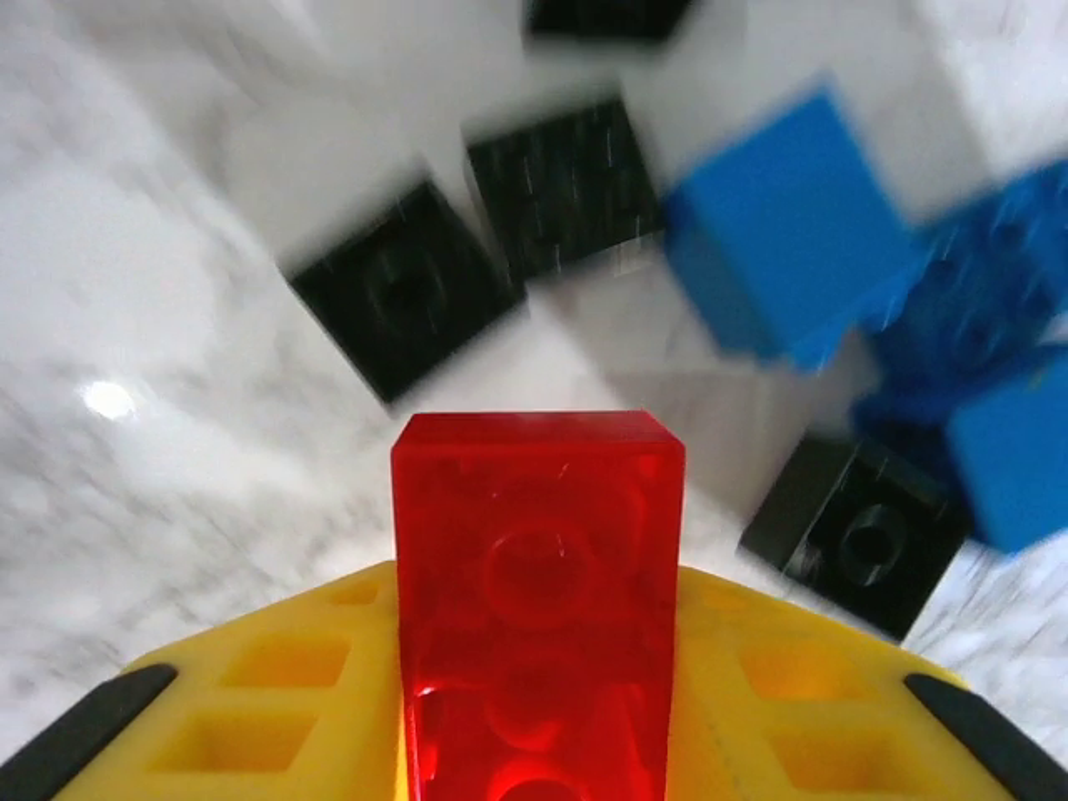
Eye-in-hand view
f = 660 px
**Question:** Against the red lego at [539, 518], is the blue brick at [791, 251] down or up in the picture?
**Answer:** Up

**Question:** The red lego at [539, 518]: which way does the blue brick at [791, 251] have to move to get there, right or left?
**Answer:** Left

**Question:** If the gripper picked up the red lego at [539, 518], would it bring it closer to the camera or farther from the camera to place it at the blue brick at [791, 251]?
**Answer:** Farther

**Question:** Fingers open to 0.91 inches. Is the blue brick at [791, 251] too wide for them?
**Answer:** Yes

